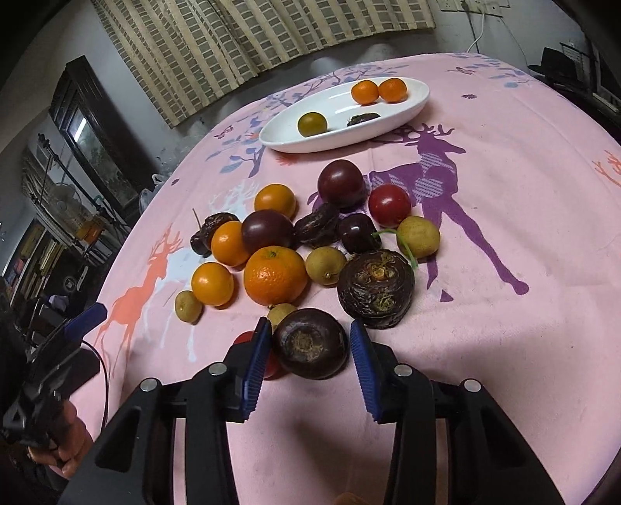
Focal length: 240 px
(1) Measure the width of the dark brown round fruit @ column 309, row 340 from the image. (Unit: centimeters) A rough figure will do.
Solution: 4cm
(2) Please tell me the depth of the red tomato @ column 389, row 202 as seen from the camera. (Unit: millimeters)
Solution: 147mm
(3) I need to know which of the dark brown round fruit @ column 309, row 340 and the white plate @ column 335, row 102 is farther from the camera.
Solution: The white plate
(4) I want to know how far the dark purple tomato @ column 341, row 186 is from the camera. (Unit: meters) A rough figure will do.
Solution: 0.17m
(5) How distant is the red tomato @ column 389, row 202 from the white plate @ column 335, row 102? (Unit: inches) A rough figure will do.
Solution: 12in
